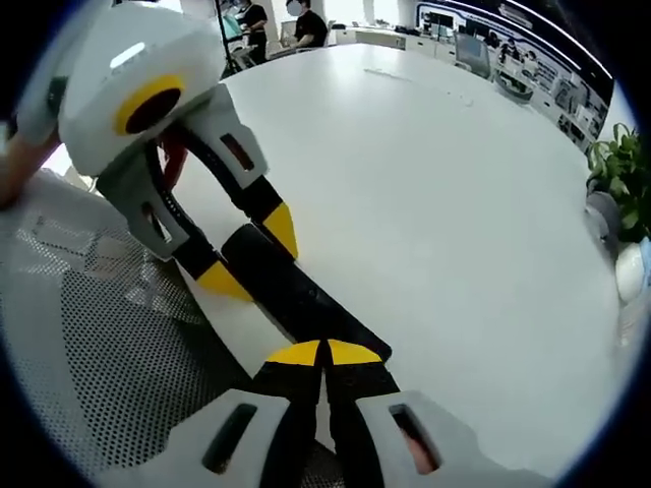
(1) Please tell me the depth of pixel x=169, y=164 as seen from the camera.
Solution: Roughly 10.3 cm.
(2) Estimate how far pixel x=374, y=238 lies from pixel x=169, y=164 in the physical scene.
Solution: Roughly 16.3 cm.
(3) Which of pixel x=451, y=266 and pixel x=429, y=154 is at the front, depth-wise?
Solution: Pixel x=451, y=266.
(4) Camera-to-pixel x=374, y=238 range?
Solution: Roughly 17.3 cm.
